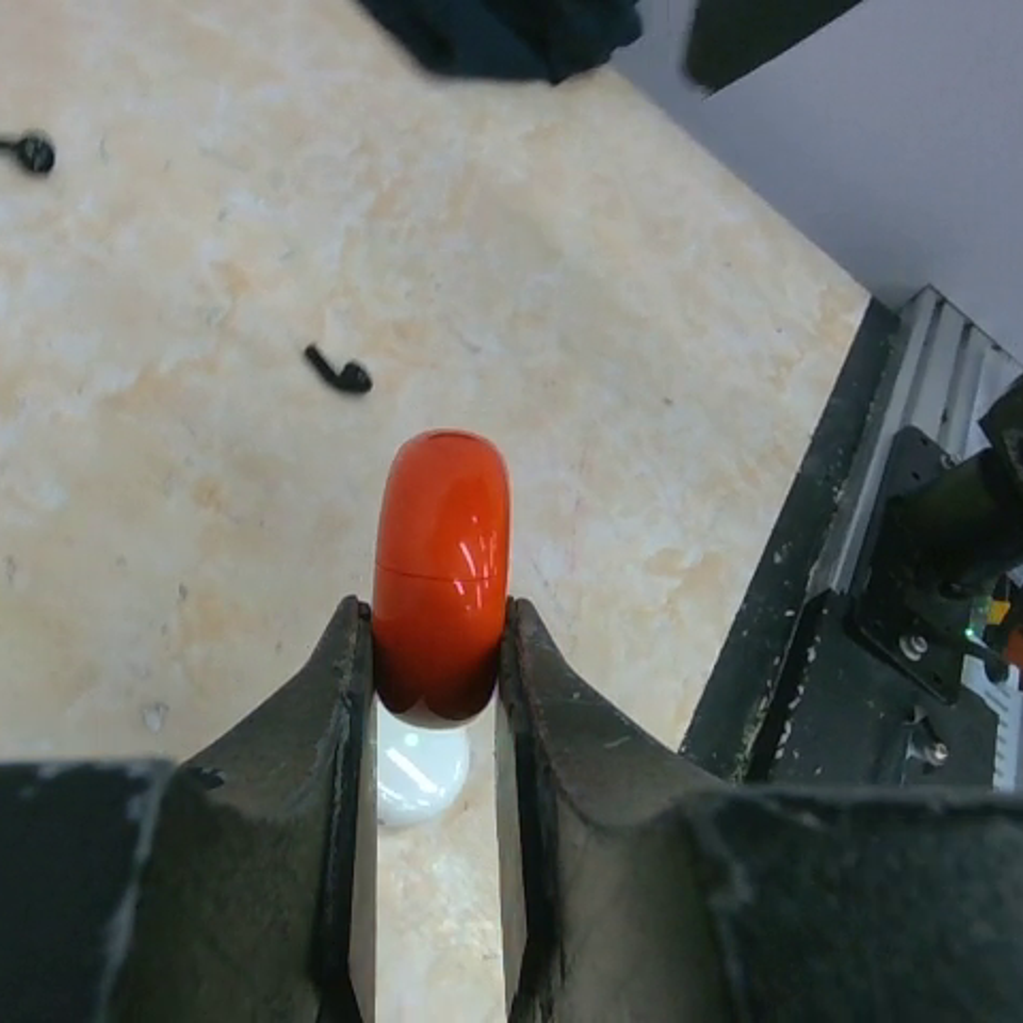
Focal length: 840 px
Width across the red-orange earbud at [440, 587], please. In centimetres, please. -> 1.9
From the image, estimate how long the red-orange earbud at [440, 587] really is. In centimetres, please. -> 4.6
